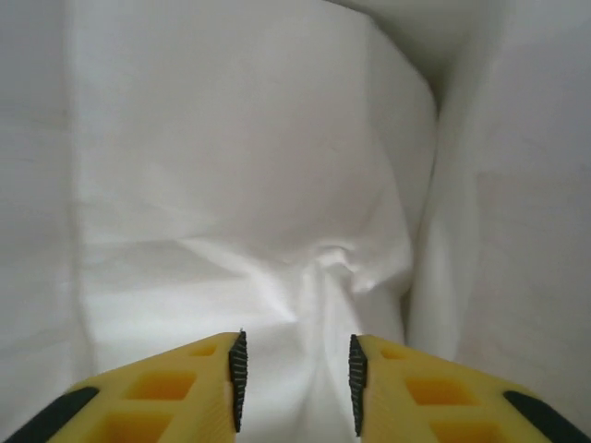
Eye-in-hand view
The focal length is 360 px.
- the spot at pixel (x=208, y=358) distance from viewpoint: 7.5 cm
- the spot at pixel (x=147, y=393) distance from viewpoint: 7.1 cm
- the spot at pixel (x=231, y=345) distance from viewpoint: 8.2 cm
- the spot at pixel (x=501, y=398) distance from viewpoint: 6.2 cm
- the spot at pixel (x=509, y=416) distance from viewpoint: 5.7 cm
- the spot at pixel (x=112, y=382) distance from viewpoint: 6.6 cm
